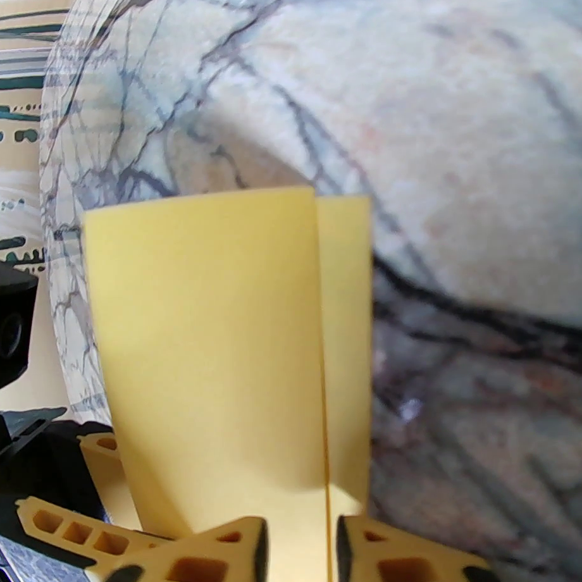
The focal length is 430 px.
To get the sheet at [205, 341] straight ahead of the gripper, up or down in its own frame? Up.
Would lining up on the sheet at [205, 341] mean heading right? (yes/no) No.
